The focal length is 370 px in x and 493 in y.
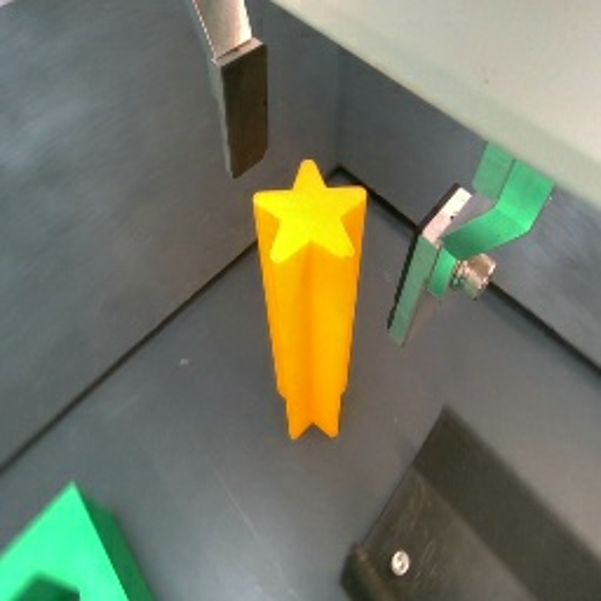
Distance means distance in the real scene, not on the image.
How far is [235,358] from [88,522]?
0.137 m

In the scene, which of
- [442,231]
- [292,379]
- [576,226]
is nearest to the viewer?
[442,231]

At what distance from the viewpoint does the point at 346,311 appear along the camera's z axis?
181 mm

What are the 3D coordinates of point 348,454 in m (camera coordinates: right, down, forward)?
(0.040, 0.083, 0.269)

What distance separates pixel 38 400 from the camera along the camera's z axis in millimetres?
278

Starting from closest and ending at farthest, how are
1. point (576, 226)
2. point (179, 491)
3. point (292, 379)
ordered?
point (292, 379), point (179, 491), point (576, 226)

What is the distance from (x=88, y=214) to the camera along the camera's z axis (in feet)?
0.953

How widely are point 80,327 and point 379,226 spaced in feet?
0.913

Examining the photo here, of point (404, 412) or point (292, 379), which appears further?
point (404, 412)

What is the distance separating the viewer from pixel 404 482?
25.1 cm

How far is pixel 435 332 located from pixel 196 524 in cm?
22.0

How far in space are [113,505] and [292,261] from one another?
20.2cm

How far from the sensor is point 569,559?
0.206 metres

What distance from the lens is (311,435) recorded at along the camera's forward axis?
277 mm

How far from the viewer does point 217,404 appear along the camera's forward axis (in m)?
0.291

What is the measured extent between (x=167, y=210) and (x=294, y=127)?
145 mm

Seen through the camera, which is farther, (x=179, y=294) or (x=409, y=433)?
(x=179, y=294)

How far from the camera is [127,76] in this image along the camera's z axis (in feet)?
0.989

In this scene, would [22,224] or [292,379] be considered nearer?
[292,379]

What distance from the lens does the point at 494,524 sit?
0.747 ft

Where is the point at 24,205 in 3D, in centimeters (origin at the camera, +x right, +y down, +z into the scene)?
(-20.0, -5.5, 27.1)

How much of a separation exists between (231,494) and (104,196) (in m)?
0.202

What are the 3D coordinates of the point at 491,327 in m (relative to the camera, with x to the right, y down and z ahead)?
(0.169, 0.016, 0.312)
